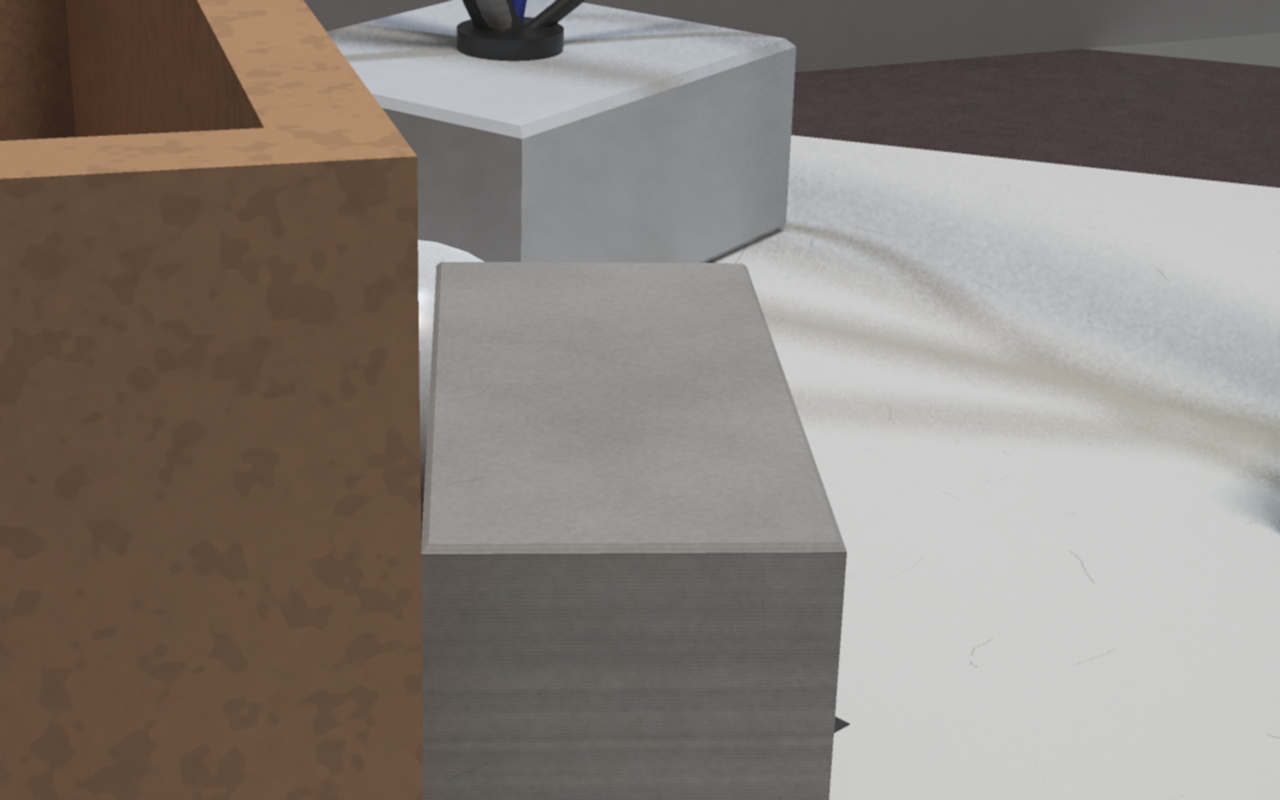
What depth does the camera see the box @ x=621, y=542 at? Answer in a sentence.
Answer: The depth of the box @ x=621, y=542 is 239mm.
What's the distance between point x=753, y=371 and the box @ x=621, y=542? Answer in a sentence.
Answer: The real-world distance between point x=753, y=371 and the box @ x=621, y=542 is approximately 55mm.
How far off is point x=851, y=685 from whoever took this picture? Answer in a sentence.
Answer: The z-distance from the camera to point x=851, y=685 is 342mm.
point x=983, y=710 or point x=565, y=728 nearer to camera
Answer in a sentence.
Answer: The nearer to the camera, of point x=983, y=710 and point x=565, y=728, is point x=565, y=728.
Compute the depth of point x=753, y=371 in camera coordinates. Answer in a sentence.
Answer: In camera coordinates, point x=753, y=371 has a depth of 288mm.
Say how far point x=565, y=728 is from point x=983, y=710. Answer in a sentence.
Answer: Point x=565, y=728 and point x=983, y=710 are 108mm apart.
How far is point x=957, y=694 from where the picture was taken? Answer in a sentence.
Answer: The estimated depth of point x=957, y=694 from the camera is 340mm.
